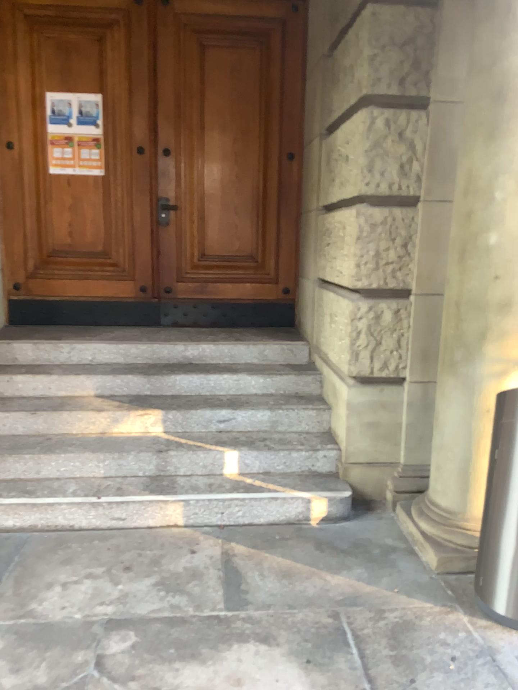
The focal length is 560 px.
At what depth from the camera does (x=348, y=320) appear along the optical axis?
10.8ft

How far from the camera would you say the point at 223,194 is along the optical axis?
4660 mm

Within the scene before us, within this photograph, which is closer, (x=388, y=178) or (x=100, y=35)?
(x=388, y=178)

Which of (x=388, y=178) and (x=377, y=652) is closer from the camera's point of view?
(x=377, y=652)

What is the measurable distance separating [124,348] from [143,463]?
1189 millimetres

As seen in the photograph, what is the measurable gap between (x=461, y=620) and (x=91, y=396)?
99.8 inches

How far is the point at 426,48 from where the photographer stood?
2.99m

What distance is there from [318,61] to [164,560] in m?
3.54

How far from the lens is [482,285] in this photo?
2.53m

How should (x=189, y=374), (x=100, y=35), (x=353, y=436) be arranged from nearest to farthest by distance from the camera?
(x=353, y=436)
(x=189, y=374)
(x=100, y=35)

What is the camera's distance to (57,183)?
14.9 ft

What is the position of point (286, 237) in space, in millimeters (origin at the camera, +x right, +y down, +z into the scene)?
(237, -846, 4758)

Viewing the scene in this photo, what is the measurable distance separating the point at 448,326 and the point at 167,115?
2.94m

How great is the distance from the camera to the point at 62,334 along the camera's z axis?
440 centimetres

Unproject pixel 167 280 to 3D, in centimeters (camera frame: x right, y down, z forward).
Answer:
(-76, -48, 475)

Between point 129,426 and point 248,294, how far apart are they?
1.75 metres

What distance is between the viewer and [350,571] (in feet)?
8.72

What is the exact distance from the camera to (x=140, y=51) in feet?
14.4

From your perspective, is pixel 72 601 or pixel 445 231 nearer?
pixel 72 601

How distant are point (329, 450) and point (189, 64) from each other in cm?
316

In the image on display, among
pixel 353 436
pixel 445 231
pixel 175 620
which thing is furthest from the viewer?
pixel 353 436

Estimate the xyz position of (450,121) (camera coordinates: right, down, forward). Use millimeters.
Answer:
(1006, -1130, 2945)

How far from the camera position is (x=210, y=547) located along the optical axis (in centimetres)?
283
